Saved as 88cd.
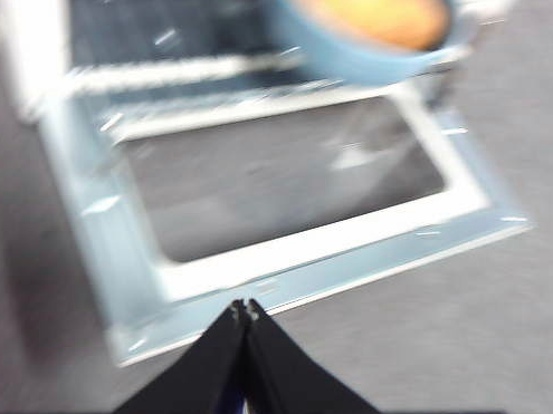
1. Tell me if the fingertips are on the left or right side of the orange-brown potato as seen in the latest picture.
Left
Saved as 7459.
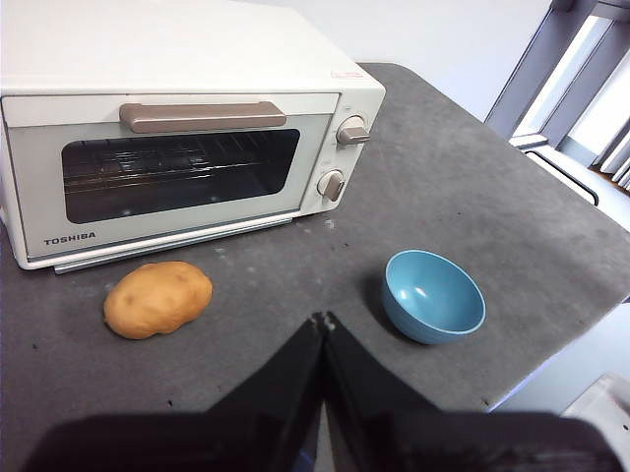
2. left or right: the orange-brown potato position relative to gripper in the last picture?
Left
